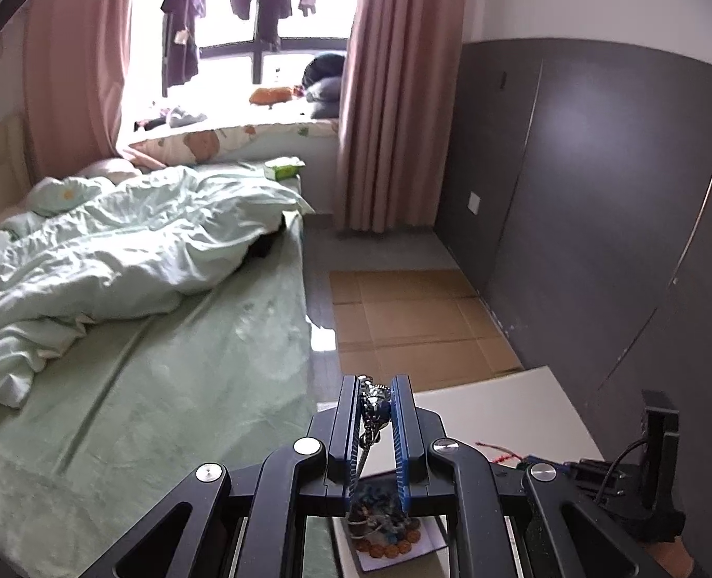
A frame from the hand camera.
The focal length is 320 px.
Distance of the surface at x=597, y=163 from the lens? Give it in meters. around 0.679 m
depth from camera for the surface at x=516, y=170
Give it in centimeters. around 107.8 cm
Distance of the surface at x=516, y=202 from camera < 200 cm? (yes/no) yes
